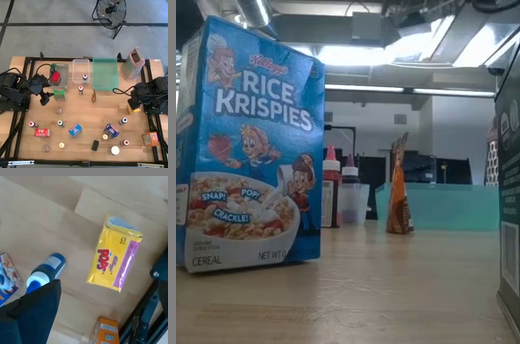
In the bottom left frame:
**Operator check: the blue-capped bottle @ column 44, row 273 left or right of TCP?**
left

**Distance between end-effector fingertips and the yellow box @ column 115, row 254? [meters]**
0.052 m

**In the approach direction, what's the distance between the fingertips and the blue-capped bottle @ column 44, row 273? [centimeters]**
10.1 cm

